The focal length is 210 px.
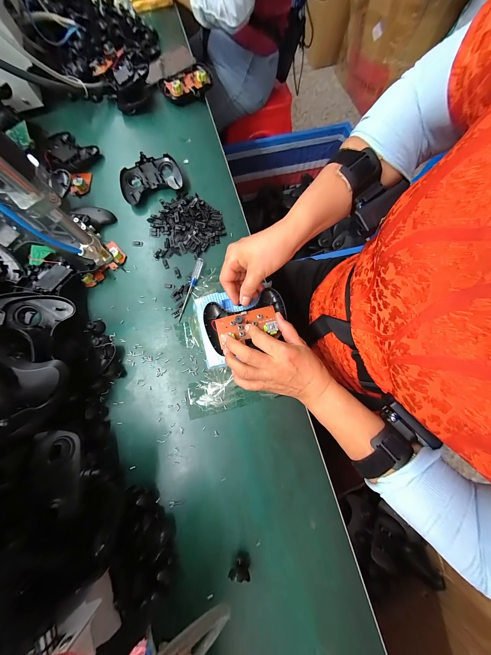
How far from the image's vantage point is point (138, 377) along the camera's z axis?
1.111 ft

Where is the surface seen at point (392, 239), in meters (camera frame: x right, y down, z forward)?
(0.136, -0.081, 0.192)

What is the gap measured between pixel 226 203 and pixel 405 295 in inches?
14.40

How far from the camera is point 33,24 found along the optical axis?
19.02 inches

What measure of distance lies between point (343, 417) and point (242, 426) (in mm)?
142

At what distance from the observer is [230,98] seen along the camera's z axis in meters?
0.81

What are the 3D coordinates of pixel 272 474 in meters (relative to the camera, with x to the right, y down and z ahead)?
(0.039, 0.213, 0.302)

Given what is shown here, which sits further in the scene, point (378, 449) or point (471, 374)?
point (378, 449)

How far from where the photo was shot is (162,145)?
1.522 ft

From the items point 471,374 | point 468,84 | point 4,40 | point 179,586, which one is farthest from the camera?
point 4,40

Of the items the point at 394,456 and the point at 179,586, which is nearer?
the point at 394,456

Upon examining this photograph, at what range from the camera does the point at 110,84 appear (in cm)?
48.4

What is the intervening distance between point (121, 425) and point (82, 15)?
0.93 meters

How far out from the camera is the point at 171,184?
0.44 m

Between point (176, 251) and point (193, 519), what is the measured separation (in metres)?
0.42

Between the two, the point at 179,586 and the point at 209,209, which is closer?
the point at 179,586

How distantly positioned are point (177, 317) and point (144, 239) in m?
0.18

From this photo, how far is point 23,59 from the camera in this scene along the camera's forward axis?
1.329 ft

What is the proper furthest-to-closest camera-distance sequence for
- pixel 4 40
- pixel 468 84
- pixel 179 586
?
pixel 4 40 > pixel 179 586 > pixel 468 84

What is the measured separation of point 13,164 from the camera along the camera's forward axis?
0.15 meters

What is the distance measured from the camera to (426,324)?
168mm

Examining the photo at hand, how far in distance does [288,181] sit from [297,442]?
1267 millimetres

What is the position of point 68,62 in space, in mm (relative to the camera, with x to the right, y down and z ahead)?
(-425, -634, 499)
